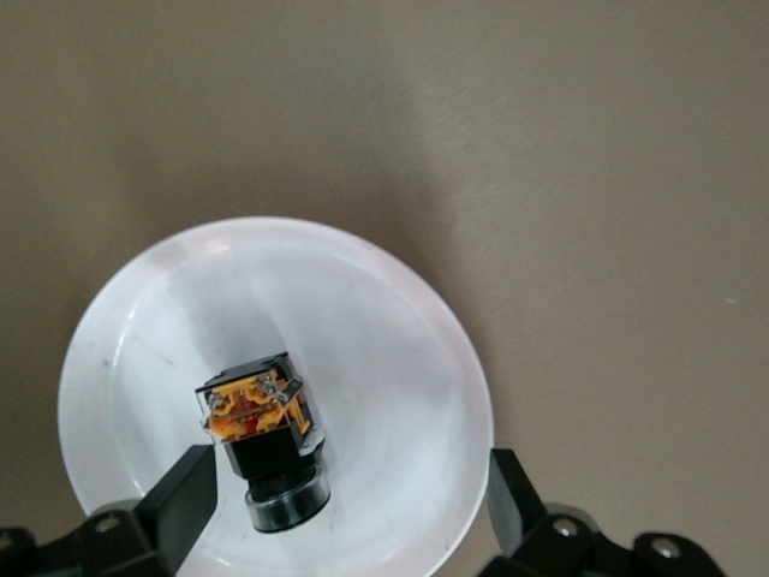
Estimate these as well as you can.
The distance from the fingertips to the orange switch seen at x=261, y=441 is 0.04 m.
